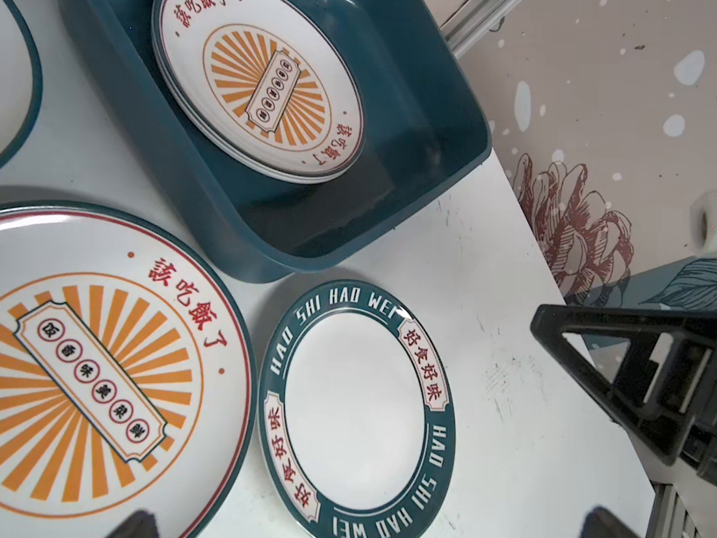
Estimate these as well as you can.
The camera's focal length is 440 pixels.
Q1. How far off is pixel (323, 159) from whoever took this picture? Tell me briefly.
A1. The distance from the camera to pixel (323, 159) is 0.363 meters.

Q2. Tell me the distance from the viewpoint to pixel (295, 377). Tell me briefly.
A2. Pixel (295, 377) appears at a camera distance of 0.306 meters.

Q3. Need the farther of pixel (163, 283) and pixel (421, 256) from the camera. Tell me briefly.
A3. Of pixel (163, 283) and pixel (421, 256), the more distant from the viewpoint is pixel (421, 256).

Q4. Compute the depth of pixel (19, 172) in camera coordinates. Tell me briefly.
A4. Pixel (19, 172) is at a depth of 0.243 meters.

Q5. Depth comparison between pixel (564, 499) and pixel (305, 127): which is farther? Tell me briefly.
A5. Between pixel (564, 499) and pixel (305, 127), the one lying at greater depth is pixel (564, 499).

